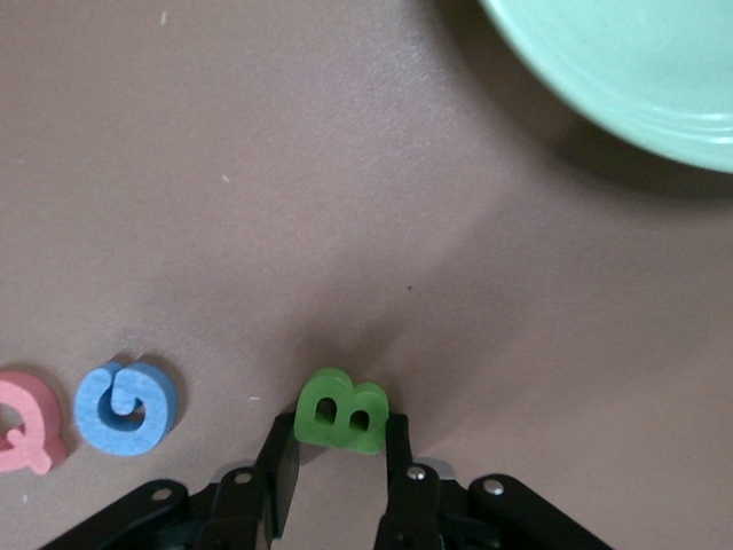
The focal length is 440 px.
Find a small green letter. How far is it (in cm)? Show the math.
Position in the image: (339, 415)
Edges: (297, 401), (388, 417)
Span in the image = √((388 − 297)² + (417 − 401)²) = 92 px
True span ≈ 3.1 cm
Distance = focal length × true span / span in the image = 440 × 3.1 / 92 = 14.8 cm
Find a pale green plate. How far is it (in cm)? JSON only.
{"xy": [643, 65], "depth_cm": 13.7}
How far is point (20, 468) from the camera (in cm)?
15.0
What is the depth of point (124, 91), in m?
0.14
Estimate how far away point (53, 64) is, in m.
0.14
